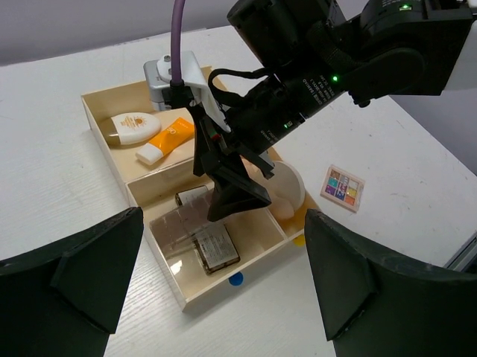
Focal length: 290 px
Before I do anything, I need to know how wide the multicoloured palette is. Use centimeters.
7
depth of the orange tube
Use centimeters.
49
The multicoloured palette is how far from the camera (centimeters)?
53
